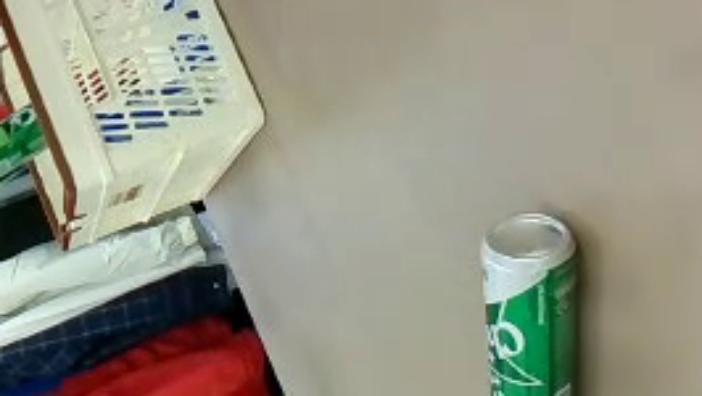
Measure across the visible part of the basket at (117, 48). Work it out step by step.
Actual size ~ 21.4 cm
Opposite edges: (23, 108), (229, 33)
Size in the image = sqrt((229 - 23)**2 + (108 - 33)**2) = 219 px
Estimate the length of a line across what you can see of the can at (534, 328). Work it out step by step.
Actual size ~ 5.1 cm
Opposite edges: (486, 328), (576, 328)
Size in the image = 576 - 486 = 90 px
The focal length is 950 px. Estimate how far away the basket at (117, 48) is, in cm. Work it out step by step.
Depth = focal length * actual size / size in the image = 950 * 21.4 / 219 = 92.8 cm
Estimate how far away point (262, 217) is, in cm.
105.7
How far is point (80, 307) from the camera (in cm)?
220.8
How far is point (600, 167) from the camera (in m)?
0.453
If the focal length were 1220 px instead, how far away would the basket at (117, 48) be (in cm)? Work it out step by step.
Depth = focal length * actual size / size in the image = 1220 * 21.4 / 219 = 119.2 cm
